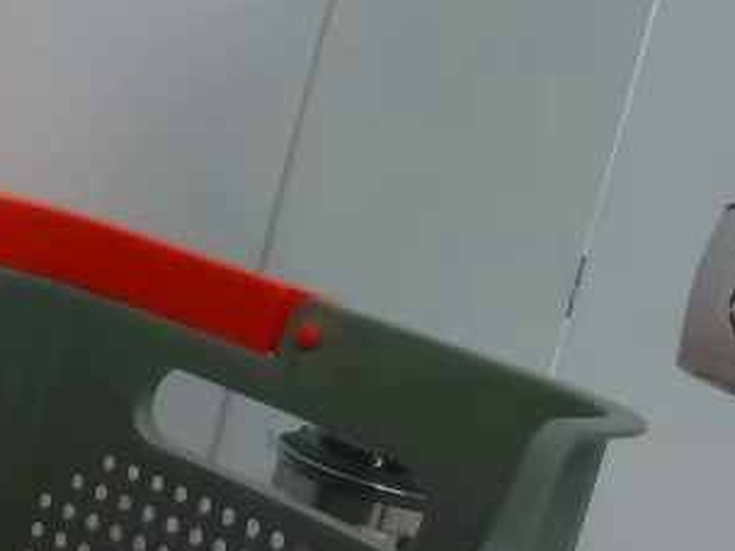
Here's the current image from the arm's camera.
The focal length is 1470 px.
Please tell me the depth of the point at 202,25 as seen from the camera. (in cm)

60 centimeters

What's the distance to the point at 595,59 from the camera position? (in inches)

37 inches

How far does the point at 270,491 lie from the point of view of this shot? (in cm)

47 centimeters

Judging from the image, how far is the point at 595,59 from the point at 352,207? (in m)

0.27 meters

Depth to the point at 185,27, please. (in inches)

23 inches

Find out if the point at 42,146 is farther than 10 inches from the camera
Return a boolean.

true

